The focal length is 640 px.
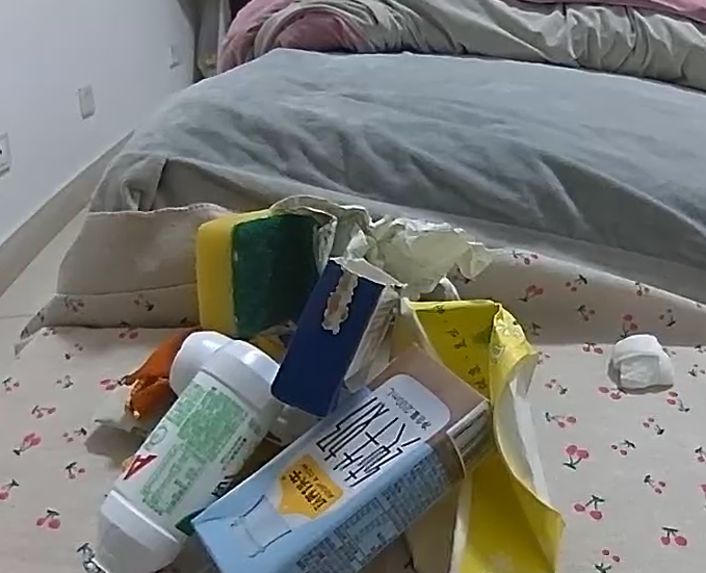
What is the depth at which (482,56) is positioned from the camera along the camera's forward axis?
1.087m

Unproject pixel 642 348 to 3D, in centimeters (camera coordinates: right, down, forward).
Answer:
(17.4, 3.1, 36.1)

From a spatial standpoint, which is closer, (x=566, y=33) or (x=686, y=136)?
(x=686, y=136)

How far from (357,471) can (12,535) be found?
18.0cm

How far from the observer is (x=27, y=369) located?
385mm

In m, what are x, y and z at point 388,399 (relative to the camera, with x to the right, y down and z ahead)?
(0.014, 0.044, 0.249)

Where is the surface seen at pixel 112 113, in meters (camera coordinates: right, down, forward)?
(-0.729, -0.571, 1.858)

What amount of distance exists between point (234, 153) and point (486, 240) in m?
0.172

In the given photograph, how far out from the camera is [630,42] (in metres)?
1.040

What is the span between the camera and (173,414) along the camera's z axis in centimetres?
25.2

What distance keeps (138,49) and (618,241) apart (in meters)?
2.049

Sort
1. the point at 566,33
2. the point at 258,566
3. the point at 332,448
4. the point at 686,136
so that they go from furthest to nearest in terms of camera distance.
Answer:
1. the point at 566,33
2. the point at 686,136
3. the point at 332,448
4. the point at 258,566

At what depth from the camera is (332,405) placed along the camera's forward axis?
0.240 metres

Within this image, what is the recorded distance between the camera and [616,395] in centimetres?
35.3

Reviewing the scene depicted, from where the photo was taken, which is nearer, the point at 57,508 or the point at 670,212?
the point at 57,508

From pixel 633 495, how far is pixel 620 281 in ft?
0.537

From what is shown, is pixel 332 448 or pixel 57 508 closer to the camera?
pixel 332 448

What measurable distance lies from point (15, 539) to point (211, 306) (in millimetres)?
153

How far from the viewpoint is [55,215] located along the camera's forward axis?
1478 millimetres

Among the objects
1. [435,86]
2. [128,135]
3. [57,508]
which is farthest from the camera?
[128,135]

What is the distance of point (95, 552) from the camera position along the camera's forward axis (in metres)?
0.233

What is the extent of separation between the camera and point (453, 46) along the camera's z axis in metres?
1.078

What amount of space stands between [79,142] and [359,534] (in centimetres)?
166.6
